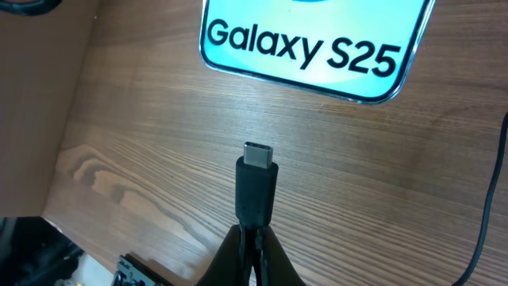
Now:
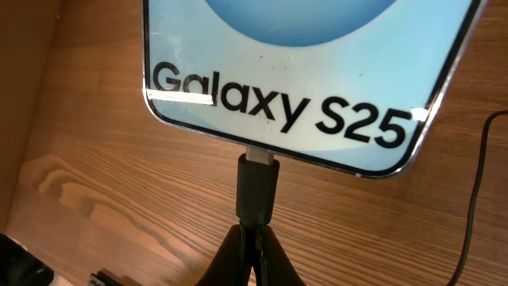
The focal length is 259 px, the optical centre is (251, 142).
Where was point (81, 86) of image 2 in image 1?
[115, 81]
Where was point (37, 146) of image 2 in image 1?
[73, 137]
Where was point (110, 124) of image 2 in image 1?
[141, 117]
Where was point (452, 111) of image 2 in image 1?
[478, 105]
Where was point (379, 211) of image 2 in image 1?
[400, 202]
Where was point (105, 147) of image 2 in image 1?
[136, 138]
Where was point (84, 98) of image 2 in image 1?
[117, 93]
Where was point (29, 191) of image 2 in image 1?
[65, 178]
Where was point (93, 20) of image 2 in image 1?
[127, 20]
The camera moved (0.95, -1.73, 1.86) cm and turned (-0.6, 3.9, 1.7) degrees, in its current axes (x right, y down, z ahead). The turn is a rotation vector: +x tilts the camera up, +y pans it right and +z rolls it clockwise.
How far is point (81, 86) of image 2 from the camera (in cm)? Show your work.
Match in image 1: (115, 81)
Lens distortion: small
Corrected for the turn = (115, 81) rotated by (0.6, -3.9, -1.7) degrees = (89, 80)
Disparity in x = 89 - 81 = 8 px, too small to triangulate
Depth by eye ≈ 61.2 cm
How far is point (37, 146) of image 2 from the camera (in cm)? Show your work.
Match in image 1: (73, 137)
Lens distortion: small
Corrected for the turn = (73, 137) rotated by (0.6, -3.9, -1.7) degrees = (46, 140)
Disparity in x = 46 - 37 = 9 px, too small to triangulate
Depth by eye ≈ 66.1 cm
